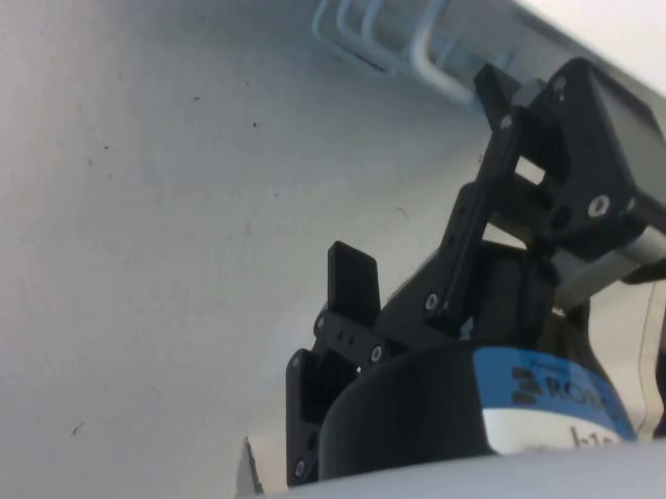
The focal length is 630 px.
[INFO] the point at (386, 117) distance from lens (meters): 0.506
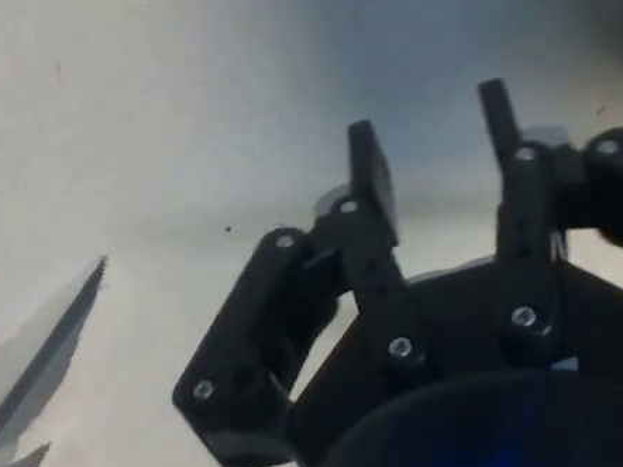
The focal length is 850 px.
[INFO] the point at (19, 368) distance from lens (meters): 0.472
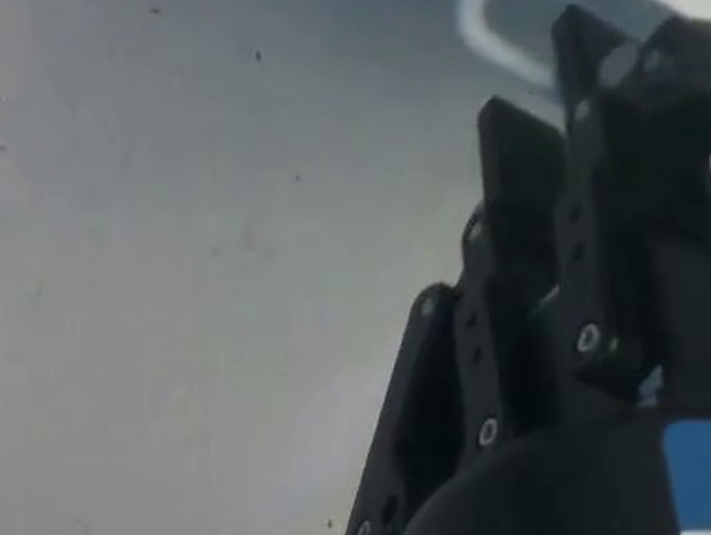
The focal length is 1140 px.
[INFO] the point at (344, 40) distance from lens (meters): 0.510
